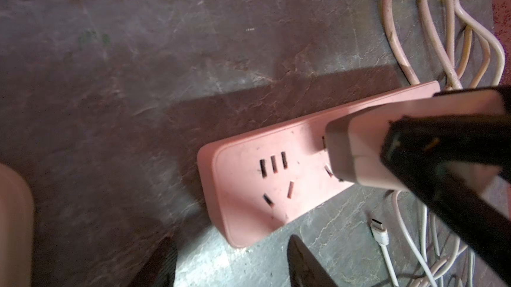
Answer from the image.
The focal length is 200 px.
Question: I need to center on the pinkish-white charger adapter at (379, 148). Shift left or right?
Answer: right

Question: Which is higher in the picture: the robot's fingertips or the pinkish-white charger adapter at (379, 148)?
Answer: the pinkish-white charger adapter at (379, 148)

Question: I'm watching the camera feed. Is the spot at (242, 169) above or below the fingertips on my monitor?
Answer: above

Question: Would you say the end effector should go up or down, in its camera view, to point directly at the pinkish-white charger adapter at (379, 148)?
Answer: up

